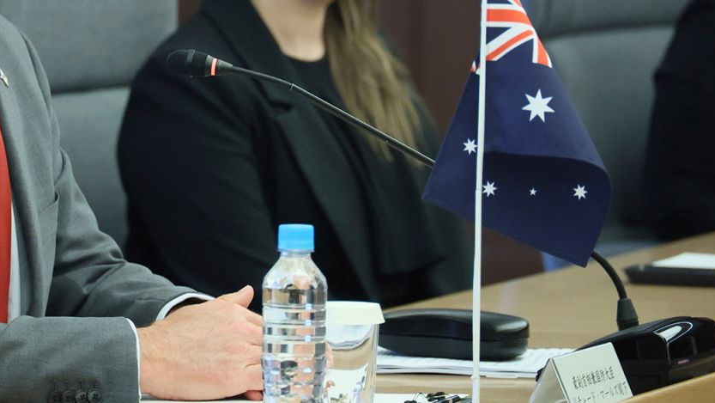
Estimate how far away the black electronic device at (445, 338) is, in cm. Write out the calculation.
Endpoints: (379, 329), (528, 339)
Physical size ≈ 11.5 cm
Size in pixels = √((528 − 379)² + (339 − 329)²) = 149 px
Focal length ≈ 3970 px
Depth = focal length × physical size ÷ size in pixels = 3970 × 11.5 ÷ 149 = 306.4 cm
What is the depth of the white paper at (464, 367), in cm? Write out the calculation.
Endpoints: (377, 352), (571, 352)
Physical size ≈ 14.7 cm
Size in pixels = 571 − 377 = 194 px
Depth = focal length × physical size ÷ size in pixels = 3970 × 14.7 ÷ 194 = 300.8 cm
